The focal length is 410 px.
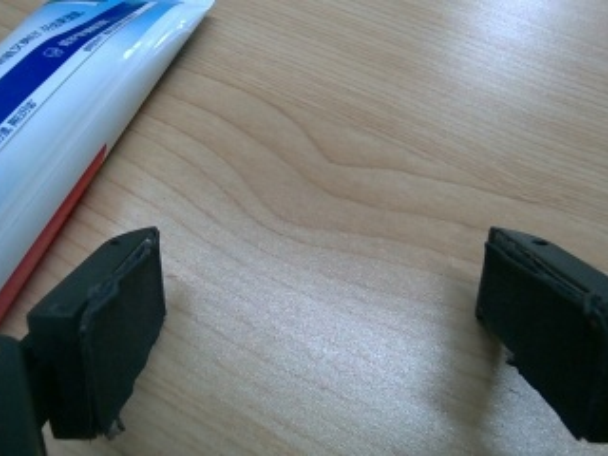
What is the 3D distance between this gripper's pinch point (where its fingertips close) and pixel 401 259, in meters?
0.023

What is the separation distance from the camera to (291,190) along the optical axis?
0.400 feet

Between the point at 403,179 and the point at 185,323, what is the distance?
0.075 metres

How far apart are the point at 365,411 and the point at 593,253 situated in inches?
3.01

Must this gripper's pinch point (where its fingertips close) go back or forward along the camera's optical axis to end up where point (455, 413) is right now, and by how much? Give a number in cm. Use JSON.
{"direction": "back", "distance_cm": 1.8}

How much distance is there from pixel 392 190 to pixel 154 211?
6.9cm

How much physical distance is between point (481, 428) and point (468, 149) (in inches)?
3.15

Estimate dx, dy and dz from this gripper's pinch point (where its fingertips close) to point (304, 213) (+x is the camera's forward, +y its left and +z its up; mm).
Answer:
(6, 3, 10)

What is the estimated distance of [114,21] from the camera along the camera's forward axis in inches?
5.12

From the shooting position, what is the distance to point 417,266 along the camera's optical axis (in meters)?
0.112

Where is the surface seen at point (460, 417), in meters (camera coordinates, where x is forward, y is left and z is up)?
(0.095, -0.035, -0.043)

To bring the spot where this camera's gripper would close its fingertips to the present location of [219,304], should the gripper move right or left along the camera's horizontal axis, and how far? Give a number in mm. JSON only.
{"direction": "left", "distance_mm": 25}

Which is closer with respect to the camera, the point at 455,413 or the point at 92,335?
the point at 92,335

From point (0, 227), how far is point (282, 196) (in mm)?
70

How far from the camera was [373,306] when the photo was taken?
10.6cm

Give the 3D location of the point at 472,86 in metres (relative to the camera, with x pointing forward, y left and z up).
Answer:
(0.145, -0.058, 0.049)

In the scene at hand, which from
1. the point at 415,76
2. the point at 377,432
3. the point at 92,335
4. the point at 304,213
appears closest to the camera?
the point at 92,335

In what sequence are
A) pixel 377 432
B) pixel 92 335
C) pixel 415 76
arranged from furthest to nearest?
1. pixel 415 76
2. pixel 377 432
3. pixel 92 335

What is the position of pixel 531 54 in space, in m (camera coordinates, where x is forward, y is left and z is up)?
(0.153, -0.082, 0.063)

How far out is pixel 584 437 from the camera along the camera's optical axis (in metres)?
0.063

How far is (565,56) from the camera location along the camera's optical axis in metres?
0.153

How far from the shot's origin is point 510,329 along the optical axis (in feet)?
0.268

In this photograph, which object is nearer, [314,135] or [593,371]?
[593,371]

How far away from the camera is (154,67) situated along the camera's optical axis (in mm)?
129

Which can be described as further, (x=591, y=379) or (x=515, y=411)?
(x=515, y=411)

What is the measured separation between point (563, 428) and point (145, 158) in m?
0.130

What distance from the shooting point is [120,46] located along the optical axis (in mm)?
121
